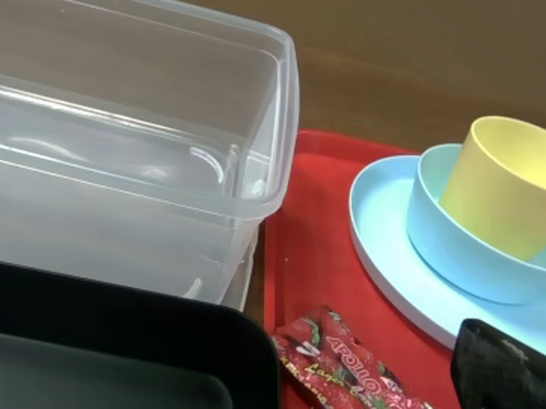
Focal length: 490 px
> From the camera's view, if the gripper moved a little leftward, would the space between it and the red printed wrapper at (355, 387) get larger or smaller?
larger
> Hooking the bowl at (509, 281) and towing it rightward across the picture would take it which way, away from the centre or toward the centre?
away from the centre
